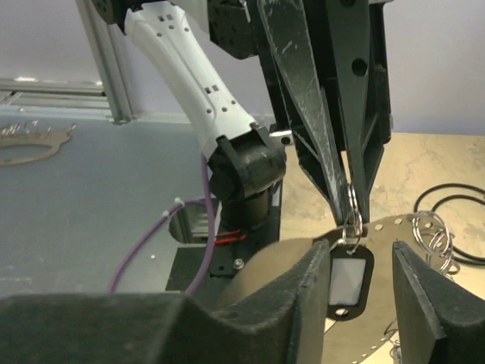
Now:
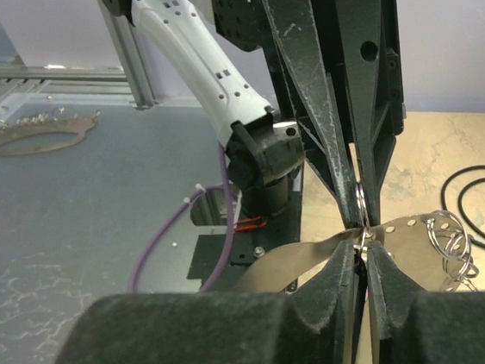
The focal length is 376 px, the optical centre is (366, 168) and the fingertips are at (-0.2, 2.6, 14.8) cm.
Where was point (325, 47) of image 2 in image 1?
[319, 63]
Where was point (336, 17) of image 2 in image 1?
[329, 37]
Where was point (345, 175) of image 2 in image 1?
[338, 179]
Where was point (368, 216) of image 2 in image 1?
[359, 214]
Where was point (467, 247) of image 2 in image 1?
[448, 245]
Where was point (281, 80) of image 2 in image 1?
[277, 93]
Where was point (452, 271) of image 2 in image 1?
[435, 266]
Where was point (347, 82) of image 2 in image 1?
[339, 95]
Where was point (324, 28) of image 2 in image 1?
[318, 46]
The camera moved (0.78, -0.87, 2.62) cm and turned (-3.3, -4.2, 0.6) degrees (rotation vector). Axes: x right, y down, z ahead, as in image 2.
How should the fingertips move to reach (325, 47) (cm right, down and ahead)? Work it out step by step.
Match in image 1: (319, 63)
Lens distortion: small
Without the rotation = (319, 63) rotated by (3.3, 4.2, -0.6) degrees = (345, 40)
Shift in x = 345 - 325 = 20 px
Pixels from centre = 345 - 366 = -21 px
Depth = (focal length × move right - pixels from centre × move ahead) / shift = (376 × 0.78 - (-21) × 2.62) / 20 = (293.28 - (-55.02)) / 20 = 348.3 / 20 = 17.4 cm
Right of the camera = (x - centre x) × depth / focal length = (325 - 366) × 17.4 / 376 = -1.9 cm
Down from the camera = (y - centre y) × depth / focal length = (47 - 168) × 17.4 / 376 = -5.6 cm
From the fingertips = (right, down, depth) - fingertips = (-1.9, -5.6, 17.4) - (-0.2, 2.6, 14.8) = (-1.7, -8.2, 2.6) cm
Between the fingers? no
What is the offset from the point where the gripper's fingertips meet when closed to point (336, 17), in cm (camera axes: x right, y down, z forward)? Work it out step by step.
Match in image 1: (329, 37)
Lens distortion: small
Without the rotation = (329, 37) rotated by (3.3, 4.2, -0.6) degrees = (355, 13)
Shift in x = 355 - 336 = 19 px
Pixels from centre = 355 - 366 = -11 px
Depth = (focal length × move right - pixels from centre × move ahead) / shift = (376 × 0.78 - (-11) × 2.62) / 19 = (293.28 - (-28.82)) / 19 = 322.1 / 19 = 17.0 cm
Right of the camera = (x - centre x) × depth / focal length = (336 - 366) × 17.0 / 376 = -1.4 cm
Down from the camera = (y - centre y) × depth / focal length = (17 - 168) × 17.0 / 376 = -6.8 cm
From the fingertips = (right, down, depth) - fingertips = (-1.4, -6.8, 17.0) - (-0.2, 2.6, 14.8) = (-1.2, -9.4, 2.2) cm
Between the fingers? no
